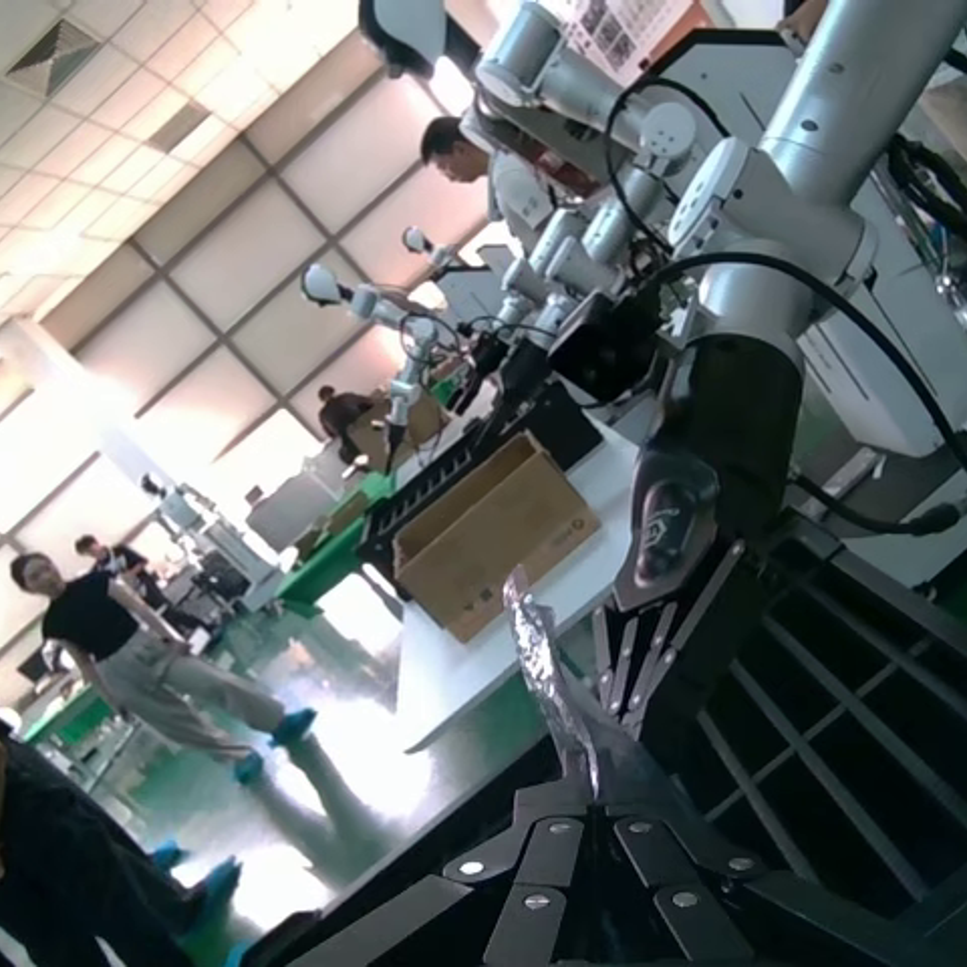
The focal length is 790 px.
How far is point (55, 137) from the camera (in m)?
4.85
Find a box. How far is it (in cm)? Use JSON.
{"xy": [516, 512], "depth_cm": 124.1}
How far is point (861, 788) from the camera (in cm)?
41.3
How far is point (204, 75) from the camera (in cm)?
550.1
